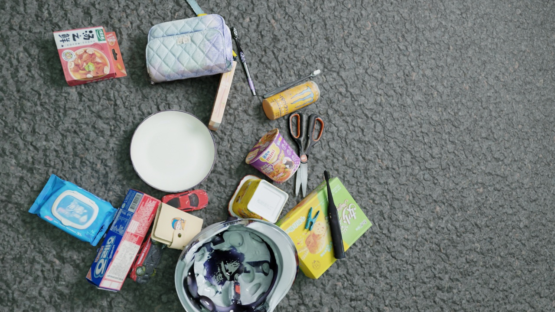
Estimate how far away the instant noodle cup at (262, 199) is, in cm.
92.8
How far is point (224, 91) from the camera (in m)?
0.941
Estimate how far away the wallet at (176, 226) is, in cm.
88.0
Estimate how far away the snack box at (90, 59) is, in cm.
89.2
